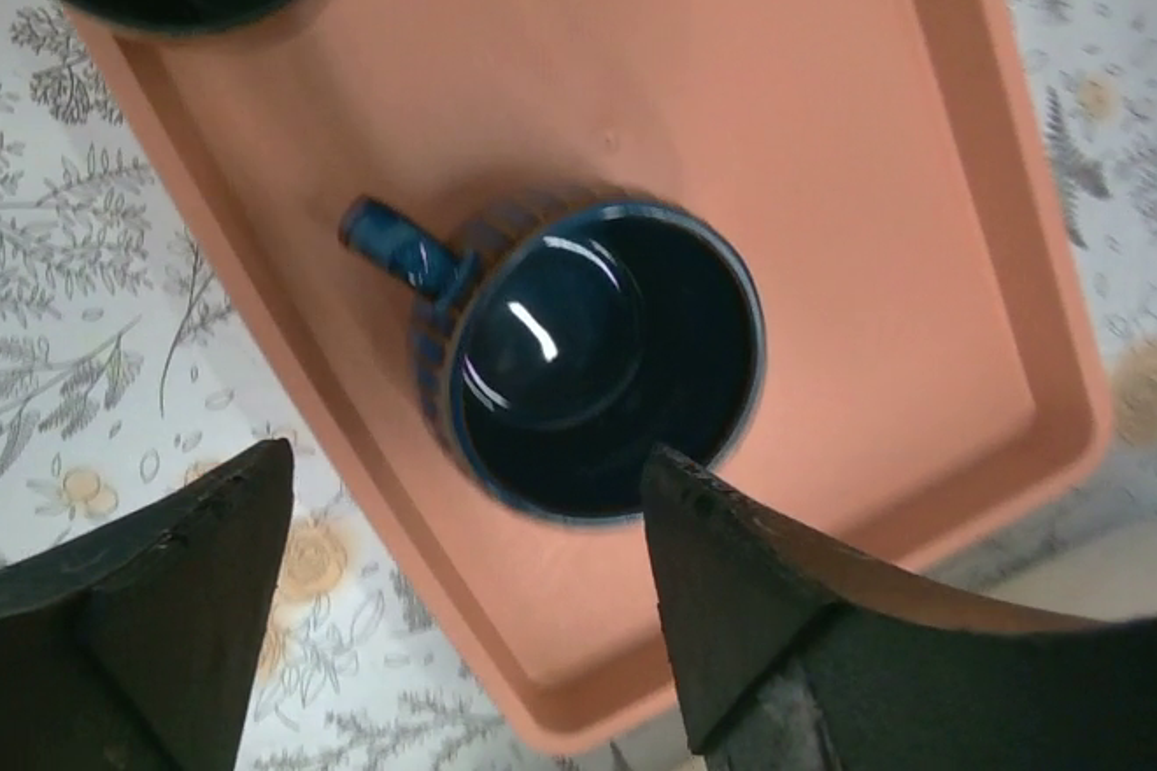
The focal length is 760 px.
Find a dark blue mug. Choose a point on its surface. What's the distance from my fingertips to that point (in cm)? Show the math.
Where the fingertips would meet: at (462, 453), depth ≈ 14.9 cm
Dark blue mug: at (586, 323), depth ≈ 20.5 cm
Forward = object depth − fingertip depth = 20.5 − 14.9 = 5.6 cm
Right of the fingertips ≈ 3.3 cm
Down from the fingertips ≈ -2.8 cm
Distance = √(forward² + right² + down²) = √(5.6² + 3.3² + (-2.8)²) = 7.1 cm
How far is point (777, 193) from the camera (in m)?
0.24
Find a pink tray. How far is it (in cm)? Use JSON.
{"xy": [761, 74], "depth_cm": 22.7}
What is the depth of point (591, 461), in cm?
19.3
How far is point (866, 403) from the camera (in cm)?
25.9
